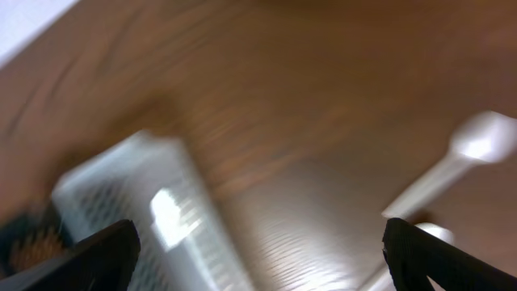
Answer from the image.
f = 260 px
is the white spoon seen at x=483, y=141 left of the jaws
no
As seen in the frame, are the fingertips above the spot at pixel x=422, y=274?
Yes.
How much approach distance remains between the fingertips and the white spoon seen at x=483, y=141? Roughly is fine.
Something like 20 cm.
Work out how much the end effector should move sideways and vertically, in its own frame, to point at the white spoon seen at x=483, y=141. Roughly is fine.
It's 25 cm to the right and 5 cm down.
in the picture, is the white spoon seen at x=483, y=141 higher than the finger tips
Yes.
